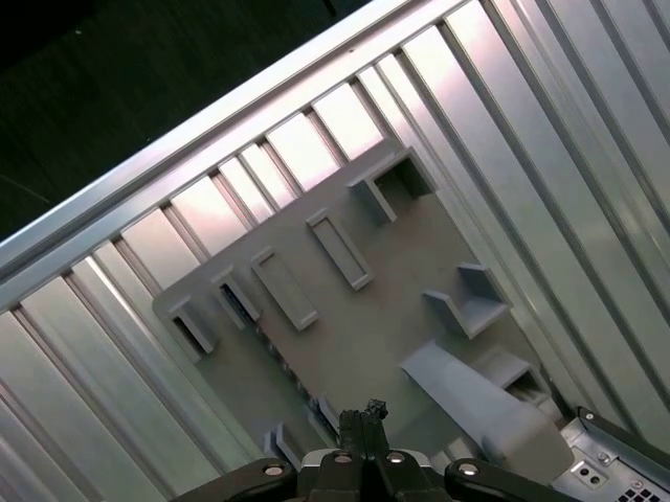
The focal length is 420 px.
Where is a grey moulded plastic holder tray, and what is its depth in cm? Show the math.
Pixel: (485, 303)
Endpoints: (441, 320), (496, 280)
Size in pixels = sqrt((496 - 441)^2 + (320 - 280)^2) = 68 px
Real size ≈ 4.8 cm
Depth = focal length * real size / size in pixels = 420 * 4.8 / 68 = 29.6 cm
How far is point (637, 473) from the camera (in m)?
0.277
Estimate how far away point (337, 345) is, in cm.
29.9
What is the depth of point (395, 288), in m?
0.303
